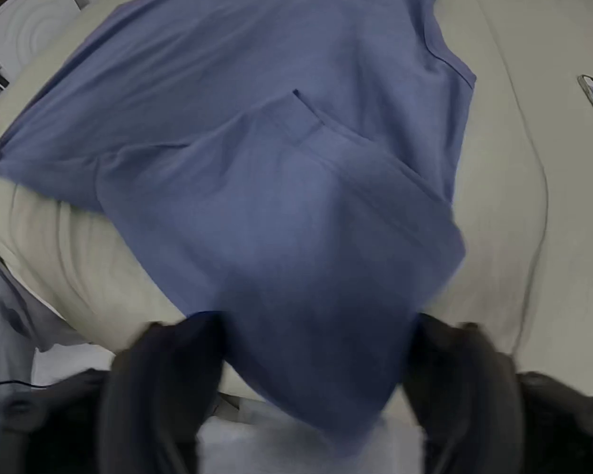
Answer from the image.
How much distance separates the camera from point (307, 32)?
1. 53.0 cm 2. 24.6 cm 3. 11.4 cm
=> 2. 24.6 cm
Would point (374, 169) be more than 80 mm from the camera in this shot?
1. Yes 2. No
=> 1. Yes
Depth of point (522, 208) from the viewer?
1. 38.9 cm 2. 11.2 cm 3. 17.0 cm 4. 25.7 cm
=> 2. 11.2 cm
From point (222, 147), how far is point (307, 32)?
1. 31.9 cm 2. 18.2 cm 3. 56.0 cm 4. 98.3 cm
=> 2. 18.2 cm
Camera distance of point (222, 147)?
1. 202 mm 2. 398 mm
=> 1. 202 mm
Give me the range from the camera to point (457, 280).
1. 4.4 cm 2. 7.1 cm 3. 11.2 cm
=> 3. 11.2 cm
